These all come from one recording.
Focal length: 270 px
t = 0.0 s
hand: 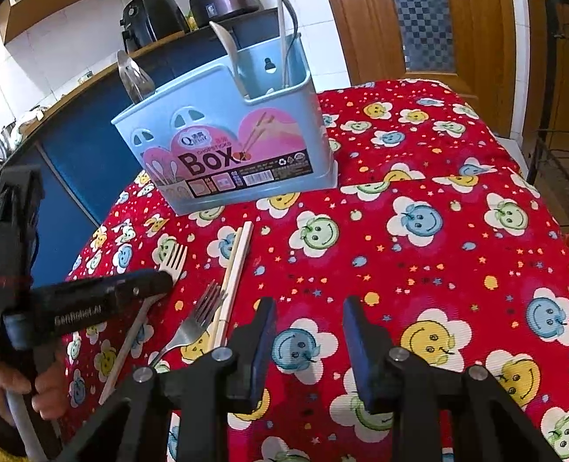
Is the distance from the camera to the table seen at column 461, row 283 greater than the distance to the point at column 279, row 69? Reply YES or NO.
NO

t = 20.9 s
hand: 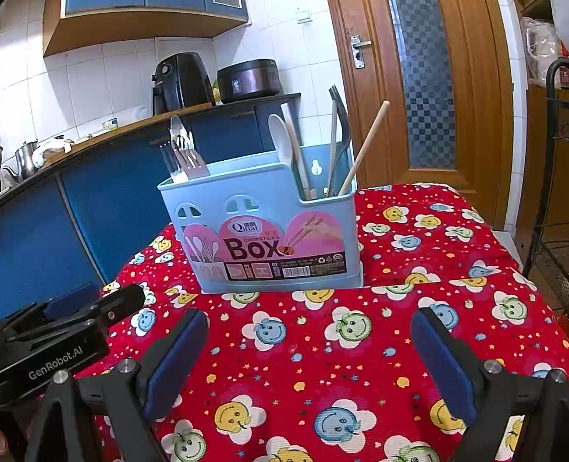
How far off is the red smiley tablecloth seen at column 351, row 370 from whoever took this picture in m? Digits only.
0.168

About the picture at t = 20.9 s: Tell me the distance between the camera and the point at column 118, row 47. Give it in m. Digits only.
0.851

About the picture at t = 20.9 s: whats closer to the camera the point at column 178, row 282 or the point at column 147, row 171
point at column 178, row 282

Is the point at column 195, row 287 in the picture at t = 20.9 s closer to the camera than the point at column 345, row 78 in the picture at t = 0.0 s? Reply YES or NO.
YES

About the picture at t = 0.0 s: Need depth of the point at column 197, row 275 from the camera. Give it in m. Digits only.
0.208

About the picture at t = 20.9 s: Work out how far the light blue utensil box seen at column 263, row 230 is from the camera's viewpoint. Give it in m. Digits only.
0.233

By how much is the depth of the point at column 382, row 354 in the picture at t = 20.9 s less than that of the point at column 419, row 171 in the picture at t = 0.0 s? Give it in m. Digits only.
0.041

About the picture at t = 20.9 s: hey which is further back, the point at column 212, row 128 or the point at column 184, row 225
point at column 212, row 128

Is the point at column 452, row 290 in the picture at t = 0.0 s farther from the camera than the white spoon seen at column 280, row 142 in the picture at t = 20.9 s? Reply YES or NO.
NO

